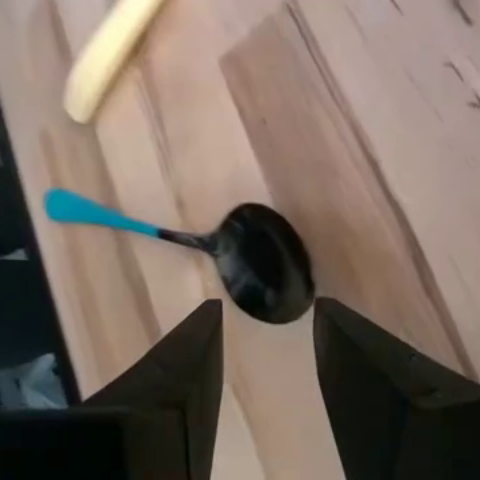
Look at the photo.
Should you shift left or right to be lined up with the blue handle?
left

Advance the TCP 86 millimeters along its approach direction: would it remain short of the blue handle?
yes

How long is a straight line from the fingertips to the blue-handled spoon?
41 millimeters

